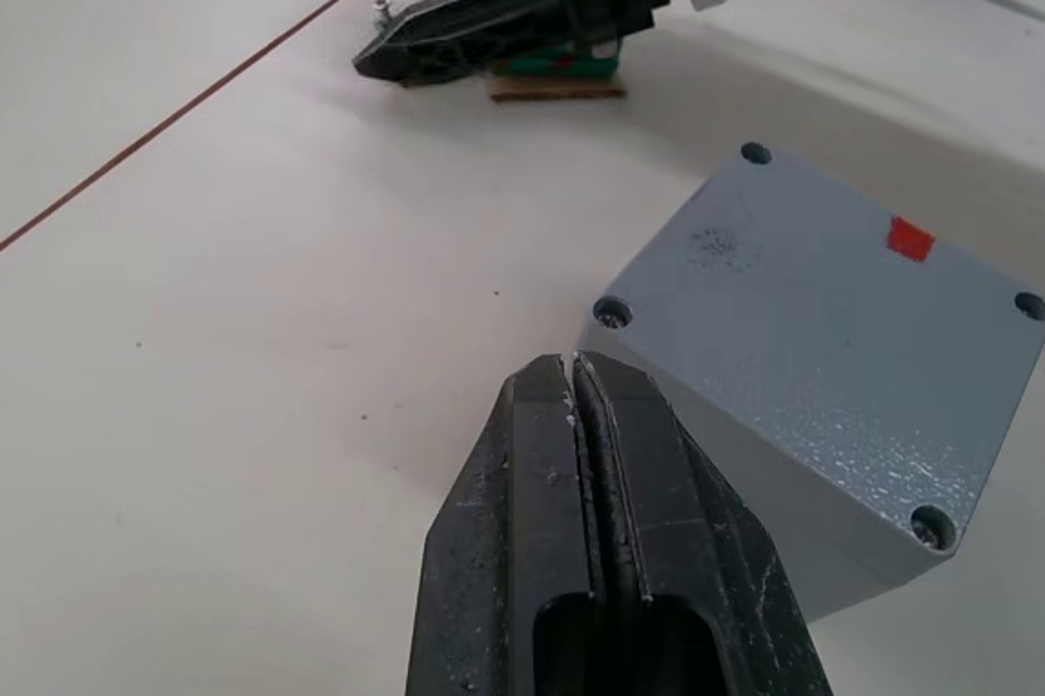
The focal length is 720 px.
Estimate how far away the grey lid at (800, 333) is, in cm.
13.7
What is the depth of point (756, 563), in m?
0.063
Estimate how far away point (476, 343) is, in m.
0.206
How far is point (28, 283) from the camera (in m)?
0.209
